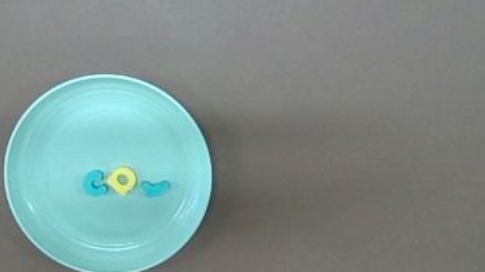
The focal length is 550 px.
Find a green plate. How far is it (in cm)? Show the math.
Position in the image: (104, 121)
Opposite edges: (4, 174), (210, 174)
Span in the image = 210 - 4 = 206 px
Actual span: about 19.7 cm
Distance = focal length * actual span / span in the image = 550 * 19.7 / 206 = 52.6 cm
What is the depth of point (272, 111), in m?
0.534
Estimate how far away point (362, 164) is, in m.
0.543
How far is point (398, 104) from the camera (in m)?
0.534
